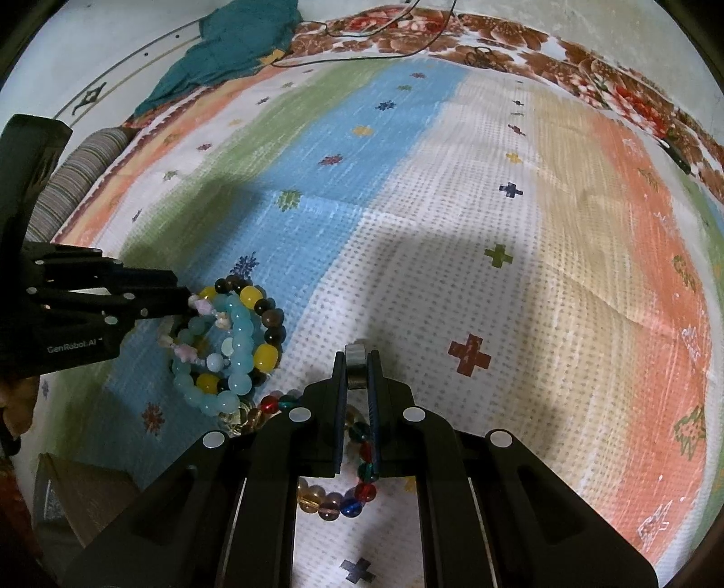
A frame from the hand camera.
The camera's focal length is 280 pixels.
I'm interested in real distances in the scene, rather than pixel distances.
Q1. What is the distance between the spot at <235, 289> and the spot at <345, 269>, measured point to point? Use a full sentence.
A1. The segment joining the spot at <235, 289> and the spot at <345, 269> has a length of 68 mm.

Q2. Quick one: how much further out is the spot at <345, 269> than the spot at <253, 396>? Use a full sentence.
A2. From the viewpoint, the spot at <345, 269> is farther than the spot at <253, 396> by approximately 26 mm.

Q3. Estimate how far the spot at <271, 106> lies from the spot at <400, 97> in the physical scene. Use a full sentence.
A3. The 3D distance between the spot at <400, 97> and the spot at <271, 106> comes to 167 mm.

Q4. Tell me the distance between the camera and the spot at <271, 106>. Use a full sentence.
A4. The distance from the camera to the spot at <271, 106> is 290 mm.

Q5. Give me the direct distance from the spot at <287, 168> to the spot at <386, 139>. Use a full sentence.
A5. Measured point to point, the spot at <287, 168> and the spot at <386, 139> are 88 mm apart.

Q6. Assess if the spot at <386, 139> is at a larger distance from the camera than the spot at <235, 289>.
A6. Yep.

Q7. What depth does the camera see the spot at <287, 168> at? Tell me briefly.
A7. The spot at <287, 168> sits 210 mm from the camera.

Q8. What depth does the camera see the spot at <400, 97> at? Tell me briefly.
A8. The spot at <400, 97> is at a depth of 258 mm.

